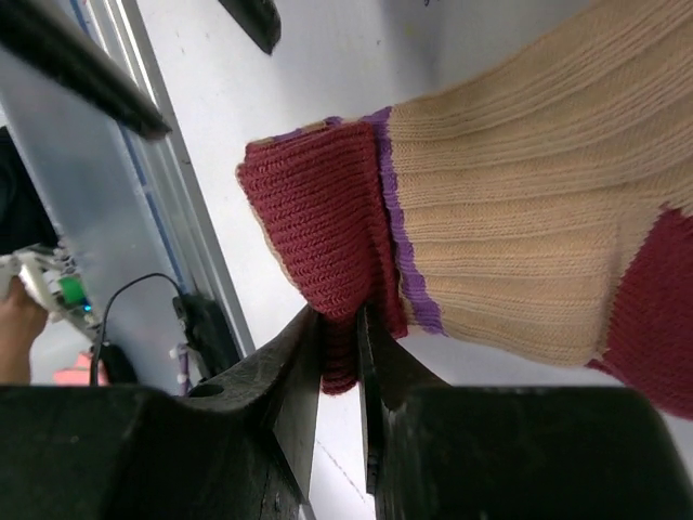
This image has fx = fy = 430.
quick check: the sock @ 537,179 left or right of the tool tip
I'd say right.
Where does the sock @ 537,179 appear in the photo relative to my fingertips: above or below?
The sock @ 537,179 appears above the fingertips in the photo.
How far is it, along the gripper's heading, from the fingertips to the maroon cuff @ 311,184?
Around 1.2 centimetres forward.
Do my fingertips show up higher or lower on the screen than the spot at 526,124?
The fingertips are lower in the picture.
